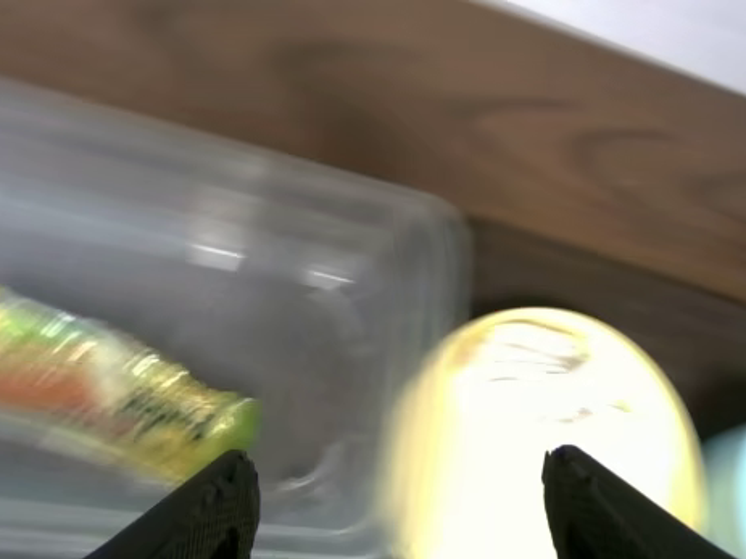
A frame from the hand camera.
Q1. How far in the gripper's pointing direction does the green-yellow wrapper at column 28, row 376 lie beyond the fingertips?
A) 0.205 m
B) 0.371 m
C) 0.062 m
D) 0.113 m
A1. D

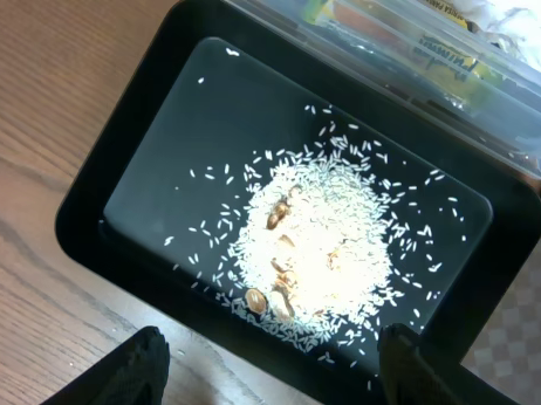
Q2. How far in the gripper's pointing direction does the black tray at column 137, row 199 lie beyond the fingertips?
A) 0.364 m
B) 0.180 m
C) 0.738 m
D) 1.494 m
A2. B

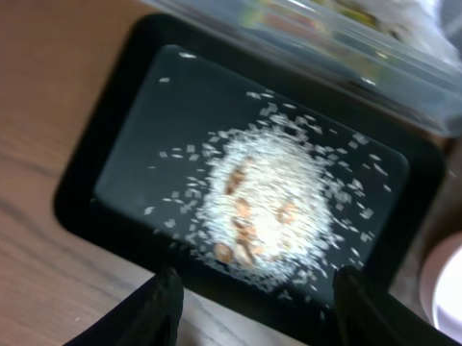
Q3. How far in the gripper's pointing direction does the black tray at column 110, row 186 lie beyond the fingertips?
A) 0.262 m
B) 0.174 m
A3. B

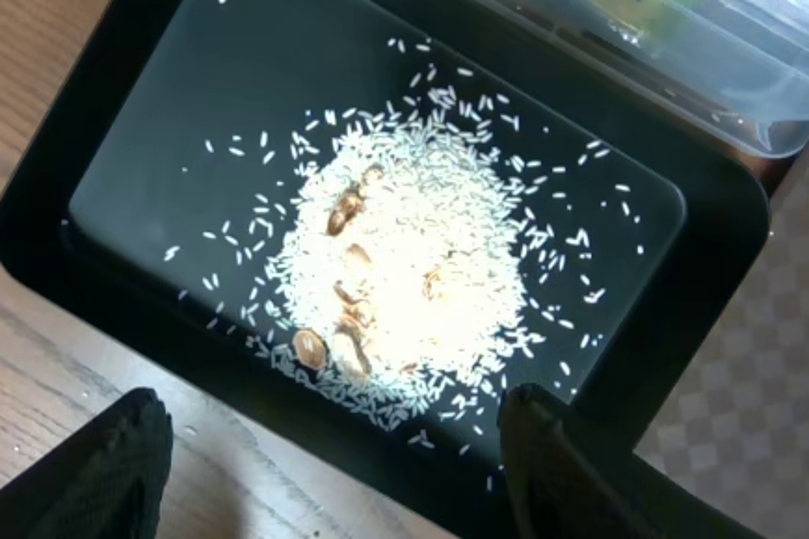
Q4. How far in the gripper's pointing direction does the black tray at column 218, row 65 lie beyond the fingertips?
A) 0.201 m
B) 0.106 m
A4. A

